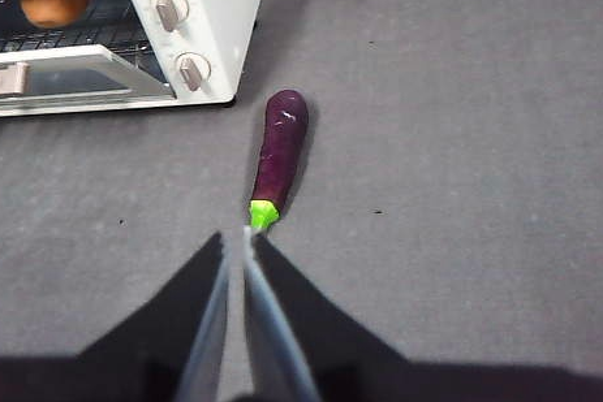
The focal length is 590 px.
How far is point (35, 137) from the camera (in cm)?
69.8
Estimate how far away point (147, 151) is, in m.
0.637
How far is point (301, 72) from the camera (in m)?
0.672
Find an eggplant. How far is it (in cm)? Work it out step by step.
Pixel: (288, 117)
Edges: (260, 158), (297, 164)
Span in the image = sqrt((297 - 260)^2 + (164 - 158)^2) = 37 px
True span: about 3.6 cm
Depth = focal length * true span / span in the image = 590 * 3.6 / 37 = 57.4 cm
